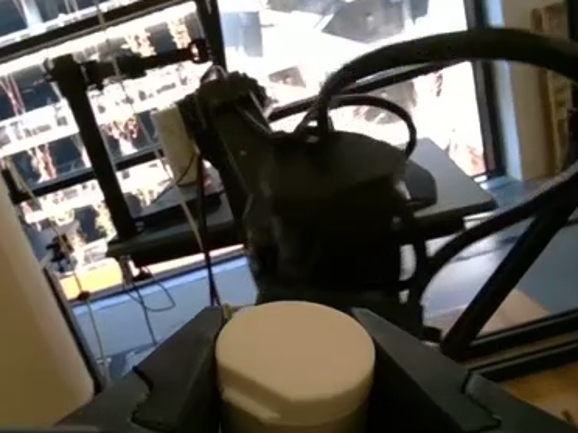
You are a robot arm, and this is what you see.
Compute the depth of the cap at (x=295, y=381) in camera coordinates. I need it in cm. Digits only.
7.8
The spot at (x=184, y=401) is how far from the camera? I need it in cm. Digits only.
6.3
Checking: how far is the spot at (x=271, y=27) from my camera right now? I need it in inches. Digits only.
122.3
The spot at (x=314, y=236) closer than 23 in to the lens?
Yes
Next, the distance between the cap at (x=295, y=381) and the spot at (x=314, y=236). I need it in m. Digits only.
0.162
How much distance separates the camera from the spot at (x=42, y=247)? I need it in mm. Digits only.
1999
